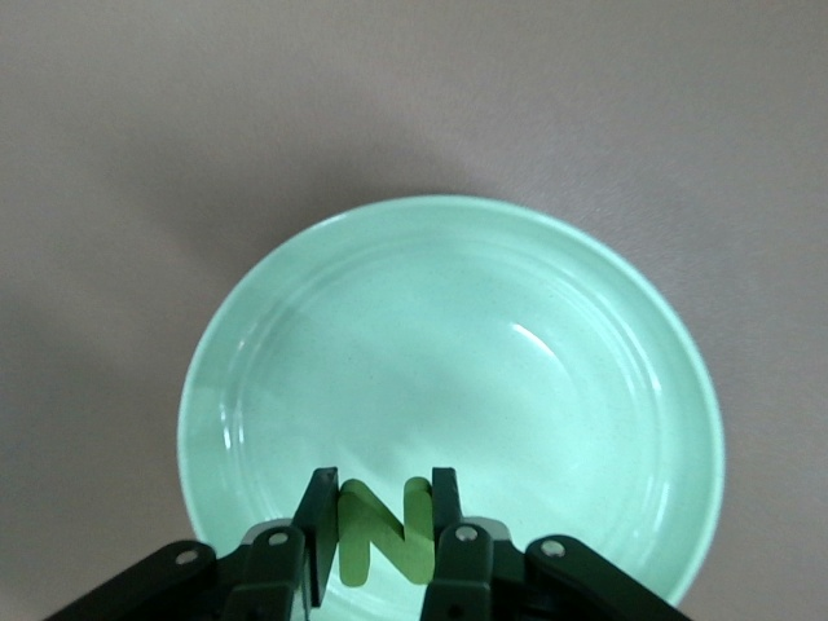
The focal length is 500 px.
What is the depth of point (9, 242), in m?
0.207
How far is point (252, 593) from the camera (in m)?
0.090
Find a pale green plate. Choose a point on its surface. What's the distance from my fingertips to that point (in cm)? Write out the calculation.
Where the fingertips would meet: pixel (383, 494), depth ≈ 16.4 cm
Pale green plate: pixel (421, 333), depth ≈ 19.4 cm
Ahead = object depth - fingertip depth = 19.4 - 16.4 = 3.0 cm
Right of the fingertips ≈ 1.2 cm
Down from the fingertips ≈ -5.2 cm
Straight-line distance = sqrt(ahead^2 + right^2 + down^2) = sqrt(3.0^2 + 1.2^2 + (-5.2)^2) = 6.1 cm
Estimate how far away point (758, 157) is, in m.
0.177
